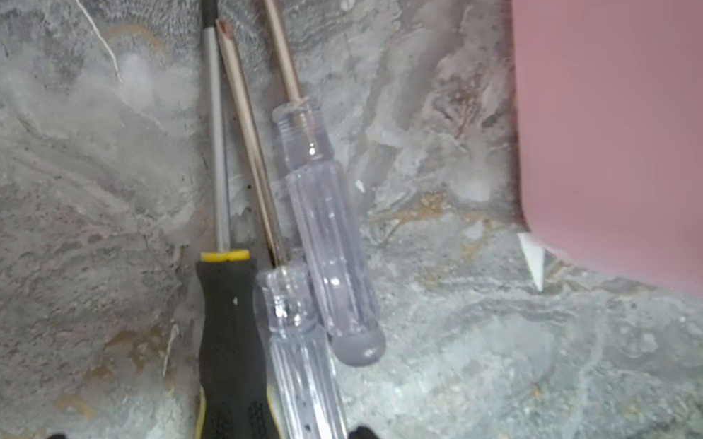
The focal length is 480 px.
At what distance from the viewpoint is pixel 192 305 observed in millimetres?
140

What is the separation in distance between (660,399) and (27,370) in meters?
0.206

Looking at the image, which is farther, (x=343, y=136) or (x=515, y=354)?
(x=515, y=354)

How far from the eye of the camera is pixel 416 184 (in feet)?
0.540

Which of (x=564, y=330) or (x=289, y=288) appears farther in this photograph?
(x=564, y=330)

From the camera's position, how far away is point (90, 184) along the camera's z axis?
127mm

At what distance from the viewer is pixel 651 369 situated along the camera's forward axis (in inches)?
7.78

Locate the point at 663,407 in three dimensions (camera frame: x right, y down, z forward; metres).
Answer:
(0.098, 0.057, 0.200)

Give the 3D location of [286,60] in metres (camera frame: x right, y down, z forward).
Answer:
(-0.020, -0.045, 0.142)

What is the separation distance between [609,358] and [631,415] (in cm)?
1.9

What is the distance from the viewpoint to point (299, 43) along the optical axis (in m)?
0.148

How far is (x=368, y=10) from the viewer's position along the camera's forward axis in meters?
0.156

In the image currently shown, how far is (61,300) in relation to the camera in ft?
0.411

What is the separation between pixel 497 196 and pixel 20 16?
159 millimetres

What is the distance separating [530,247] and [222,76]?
113 millimetres

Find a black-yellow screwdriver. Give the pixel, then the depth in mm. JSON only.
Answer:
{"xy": [237, 411], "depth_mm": 126}

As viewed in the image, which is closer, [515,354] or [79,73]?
[79,73]

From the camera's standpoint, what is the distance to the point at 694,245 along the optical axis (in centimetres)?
12.1
